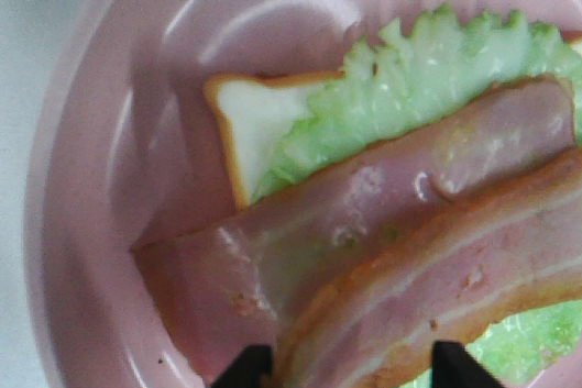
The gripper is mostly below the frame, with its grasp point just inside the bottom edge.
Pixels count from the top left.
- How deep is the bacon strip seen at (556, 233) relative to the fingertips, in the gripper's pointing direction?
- The forward distance from the fingertips along the gripper's pointing direction to the bacon strip seen at (556, 233) is 4.1 centimeters.
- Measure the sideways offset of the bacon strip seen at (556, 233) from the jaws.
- Seen from the wrist camera, the bacon strip seen at (556, 233) is offset from the fingertips by 5.9 centimeters right.
